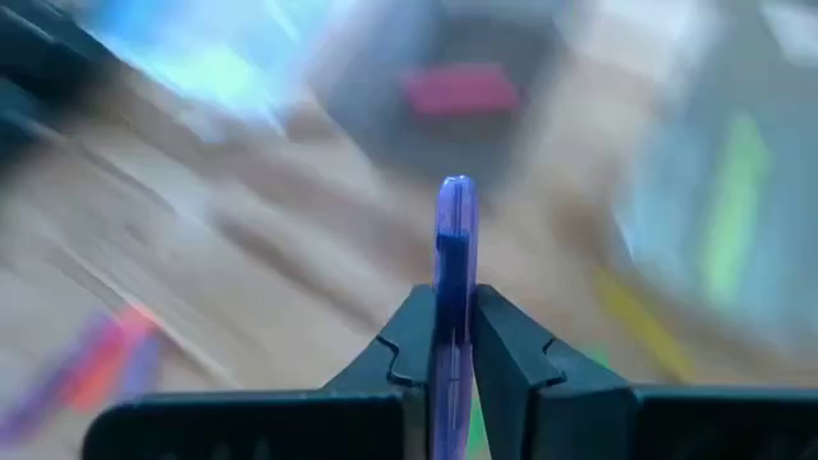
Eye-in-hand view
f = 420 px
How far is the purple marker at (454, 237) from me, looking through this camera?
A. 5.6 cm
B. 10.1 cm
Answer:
B.
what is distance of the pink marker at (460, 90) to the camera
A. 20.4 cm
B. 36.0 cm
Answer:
B.
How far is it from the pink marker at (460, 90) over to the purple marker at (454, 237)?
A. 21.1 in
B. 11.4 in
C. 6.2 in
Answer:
B.
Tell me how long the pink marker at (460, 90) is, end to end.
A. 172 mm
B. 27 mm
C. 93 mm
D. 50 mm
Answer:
C.
